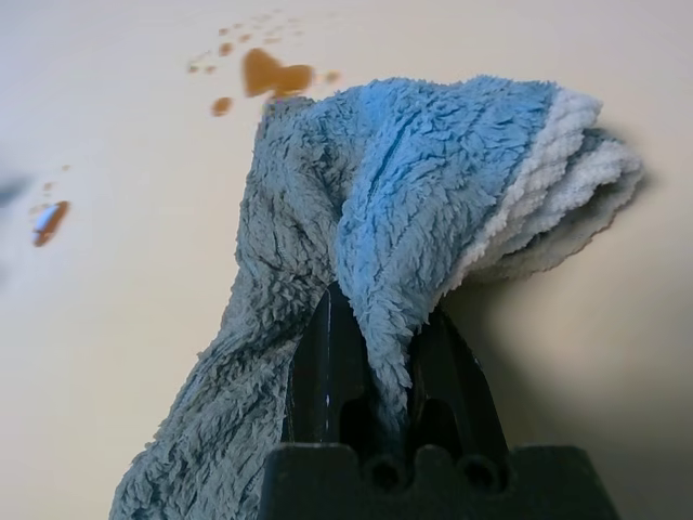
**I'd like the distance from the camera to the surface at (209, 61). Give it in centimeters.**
Maybe 23.6 centimeters.

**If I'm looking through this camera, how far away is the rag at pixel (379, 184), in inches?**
About 4.0 inches.

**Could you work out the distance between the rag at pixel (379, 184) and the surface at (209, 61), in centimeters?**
Approximately 18.3 centimeters.

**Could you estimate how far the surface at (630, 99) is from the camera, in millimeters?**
That's 120 millimeters.

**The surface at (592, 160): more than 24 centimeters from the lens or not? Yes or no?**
No

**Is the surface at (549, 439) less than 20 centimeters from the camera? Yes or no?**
Yes

